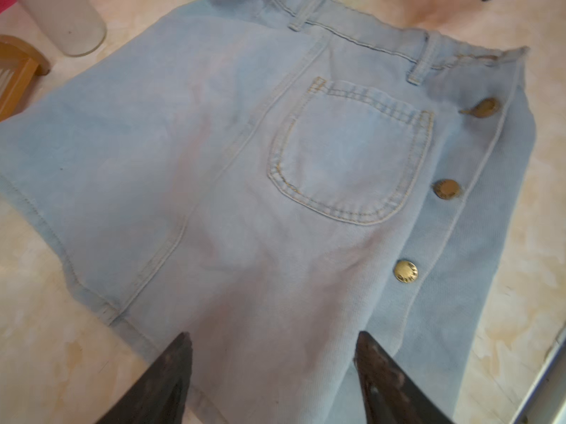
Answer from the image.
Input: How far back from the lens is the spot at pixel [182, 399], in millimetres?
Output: About 85 mm
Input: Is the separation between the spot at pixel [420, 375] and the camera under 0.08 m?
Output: No
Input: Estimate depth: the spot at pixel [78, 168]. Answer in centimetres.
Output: About 23.7 cm
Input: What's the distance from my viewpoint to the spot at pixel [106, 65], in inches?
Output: About 10.8 in
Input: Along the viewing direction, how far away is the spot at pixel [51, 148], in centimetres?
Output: About 23.6 cm
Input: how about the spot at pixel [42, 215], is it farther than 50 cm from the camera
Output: No
